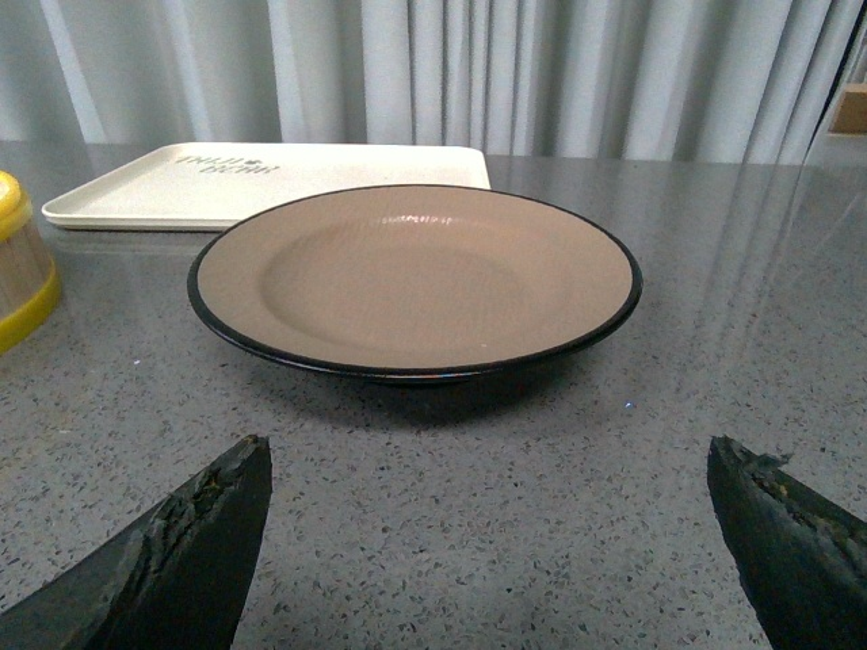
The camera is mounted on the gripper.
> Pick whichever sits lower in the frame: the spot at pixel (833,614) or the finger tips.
The spot at pixel (833,614)
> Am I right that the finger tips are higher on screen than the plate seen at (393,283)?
No
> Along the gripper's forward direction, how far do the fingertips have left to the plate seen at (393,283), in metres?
0.216 metres
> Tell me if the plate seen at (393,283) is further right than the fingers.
No
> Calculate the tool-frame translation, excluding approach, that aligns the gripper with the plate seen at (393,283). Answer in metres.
Left by 0.033 metres, down by 0.066 metres
